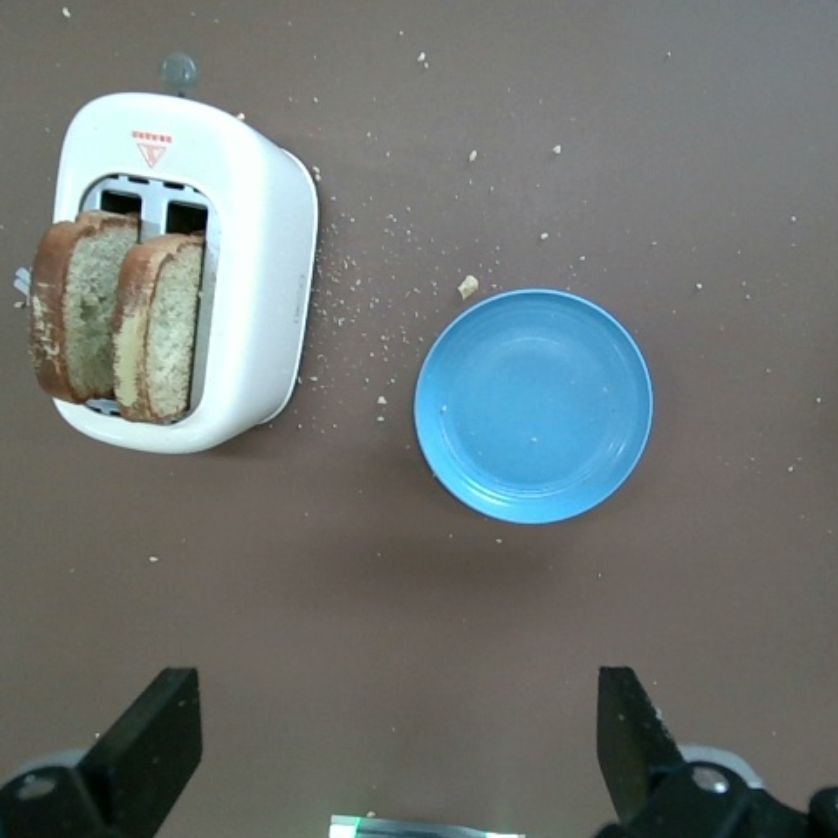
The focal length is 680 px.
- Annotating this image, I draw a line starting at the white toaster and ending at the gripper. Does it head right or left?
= right
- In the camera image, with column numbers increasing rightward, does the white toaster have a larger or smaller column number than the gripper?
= smaller
